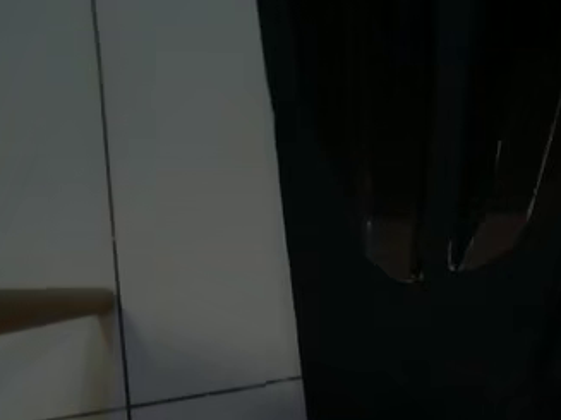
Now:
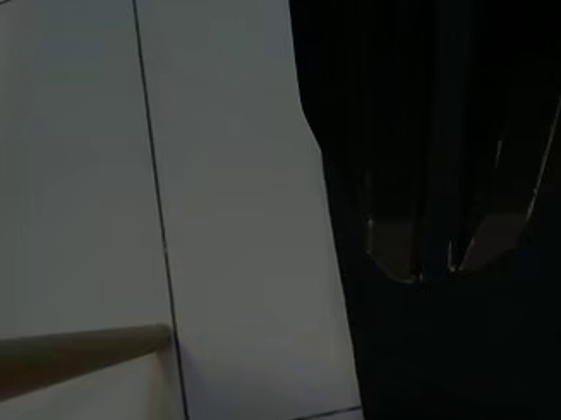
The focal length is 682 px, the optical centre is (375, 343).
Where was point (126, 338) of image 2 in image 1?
[63, 298]
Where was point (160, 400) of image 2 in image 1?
[99, 364]
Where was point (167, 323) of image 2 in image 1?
[110, 288]
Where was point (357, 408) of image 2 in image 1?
[297, 379]
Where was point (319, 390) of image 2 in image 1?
[261, 360]
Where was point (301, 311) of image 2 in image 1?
[246, 280]
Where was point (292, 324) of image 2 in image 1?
[237, 294]
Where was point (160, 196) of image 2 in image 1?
[109, 158]
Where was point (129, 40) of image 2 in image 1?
out of view
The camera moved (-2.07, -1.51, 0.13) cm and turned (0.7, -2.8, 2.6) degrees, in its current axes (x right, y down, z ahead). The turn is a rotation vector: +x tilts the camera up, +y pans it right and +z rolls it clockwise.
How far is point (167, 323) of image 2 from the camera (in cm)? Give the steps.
In image 1: (110, 288)
Lens distortion: small
With the camera's turn undone = (110, 288) rotated by (-0.7, 2.8, -2.6) degrees = (146, 308)
Parallax in x = 146 - 167 = -21 px
Pixels from centre = 146 - 375 = -229 px
Depth = (focal length * move right - pixels from centre * move ahead) / parallax = (682 * (-2.07) - (-229) * 0.13) / (-21) = (-1411.74 - (-29.77)) / (-21) = -1381.97 / (-21) = 65.8 cm
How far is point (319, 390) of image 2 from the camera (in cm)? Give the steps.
In image 1: (261, 360)
Lens distortion: small
With the camera's turn undone = (261, 360) rotated by (-0.7, 2.8, -2.6) degrees = (296, 373)
Parallax in x = 296 - 319 = -23 px
Pixels from centre = 296 - 375 = -79 px
Depth = (focal length * move right - pixels from centre * move ahead) / parallax = (682 * (-2.07) - (-79) * 0.13) / (-23) = (-1411.74 - (-10.27)) / (-23) = -1401.47 / (-23) = 60.9 cm
